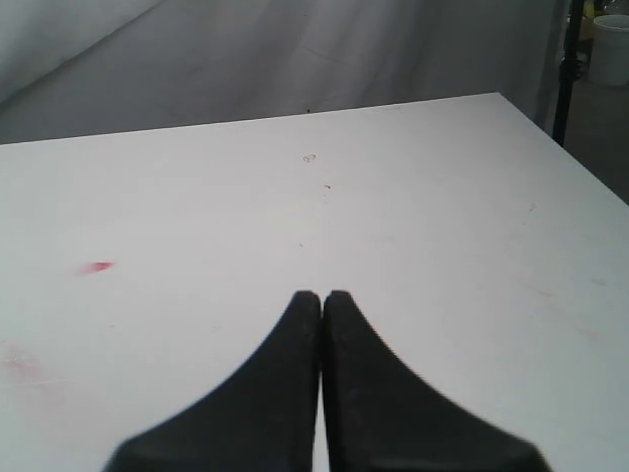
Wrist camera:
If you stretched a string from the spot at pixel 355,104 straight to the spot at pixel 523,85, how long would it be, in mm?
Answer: 351 mm.
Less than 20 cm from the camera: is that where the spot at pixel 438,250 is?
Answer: No.
